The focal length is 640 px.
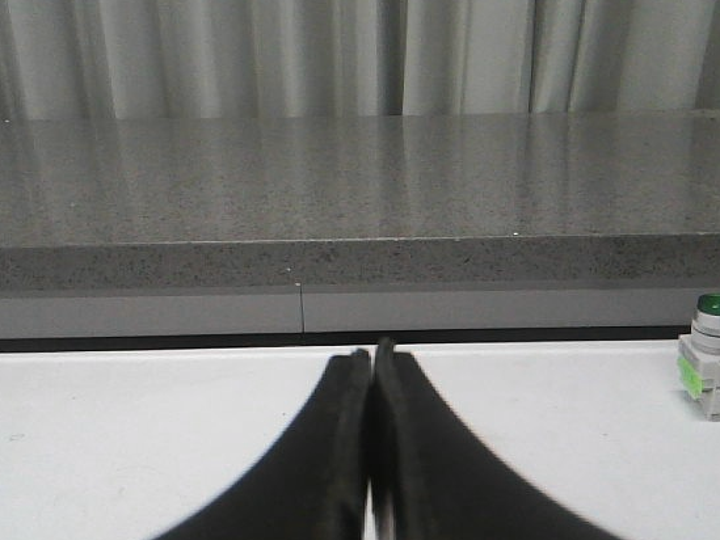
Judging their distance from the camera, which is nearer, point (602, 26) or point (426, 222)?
point (426, 222)

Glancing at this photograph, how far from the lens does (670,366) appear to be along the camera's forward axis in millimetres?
500

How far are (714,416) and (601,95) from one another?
2.717 feet

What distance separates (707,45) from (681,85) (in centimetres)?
7.7

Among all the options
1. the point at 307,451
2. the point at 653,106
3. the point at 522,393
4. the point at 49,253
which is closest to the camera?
the point at 307,451

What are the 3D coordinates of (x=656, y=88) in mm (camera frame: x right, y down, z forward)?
(525, -322, 1129)

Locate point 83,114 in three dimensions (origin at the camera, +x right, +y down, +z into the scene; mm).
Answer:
(-487, -274, 1139)

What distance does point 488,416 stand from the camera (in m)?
0.446

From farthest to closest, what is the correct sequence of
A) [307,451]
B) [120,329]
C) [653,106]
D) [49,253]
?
[653,106]
[120,329]
[49,253]
[307,451]

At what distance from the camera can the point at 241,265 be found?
0.515 m

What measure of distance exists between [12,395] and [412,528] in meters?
0.503

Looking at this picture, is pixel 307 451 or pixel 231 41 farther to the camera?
pixel 231 41

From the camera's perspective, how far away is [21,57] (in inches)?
41.90

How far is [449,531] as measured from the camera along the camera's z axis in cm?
6.5

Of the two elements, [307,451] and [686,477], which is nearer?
[307,451]

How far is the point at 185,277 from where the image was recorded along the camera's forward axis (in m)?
0.520

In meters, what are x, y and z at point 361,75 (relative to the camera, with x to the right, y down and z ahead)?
(0.002, -0.335, 1.097)

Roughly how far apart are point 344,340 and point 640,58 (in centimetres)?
87.4

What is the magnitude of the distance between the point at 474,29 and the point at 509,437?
32.07 inches

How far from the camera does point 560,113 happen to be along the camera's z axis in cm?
107.1

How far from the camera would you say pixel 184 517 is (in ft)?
1.213

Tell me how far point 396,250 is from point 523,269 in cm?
10.2

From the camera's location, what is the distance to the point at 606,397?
46.3 cm
